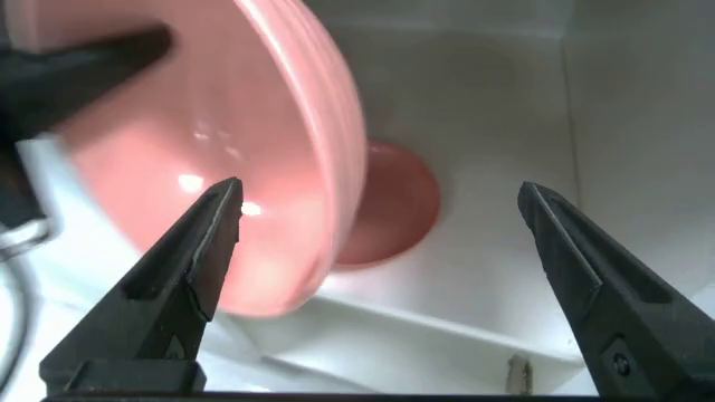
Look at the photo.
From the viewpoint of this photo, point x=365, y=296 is thirty-two centimetres away.
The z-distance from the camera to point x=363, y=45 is sixty-three centimetres.
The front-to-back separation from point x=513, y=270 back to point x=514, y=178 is eight centimetres.
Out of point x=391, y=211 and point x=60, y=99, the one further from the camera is point x=391, y=211.
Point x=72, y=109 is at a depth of fifteen centimetres.
